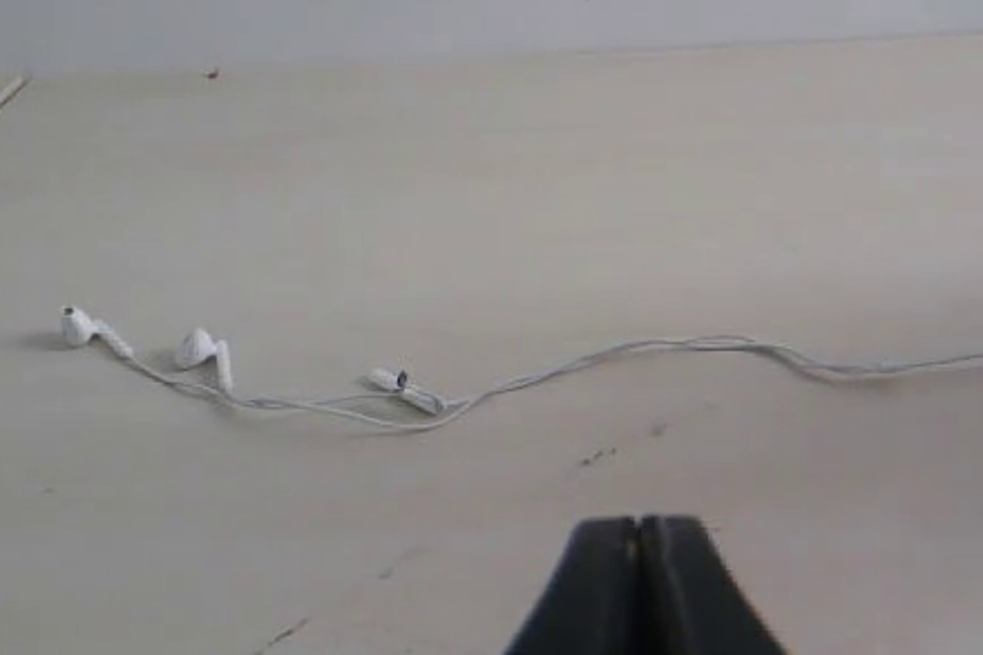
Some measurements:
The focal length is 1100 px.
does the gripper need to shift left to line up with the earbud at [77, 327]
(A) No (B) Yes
(B)
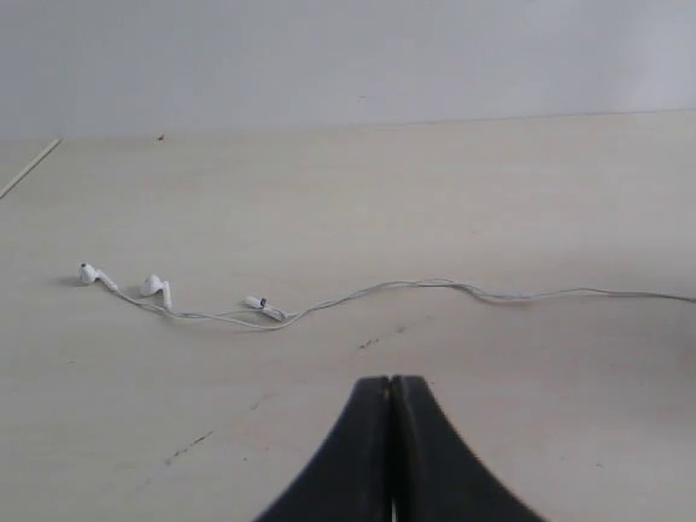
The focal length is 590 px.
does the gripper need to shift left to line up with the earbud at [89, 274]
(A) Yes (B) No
(A)
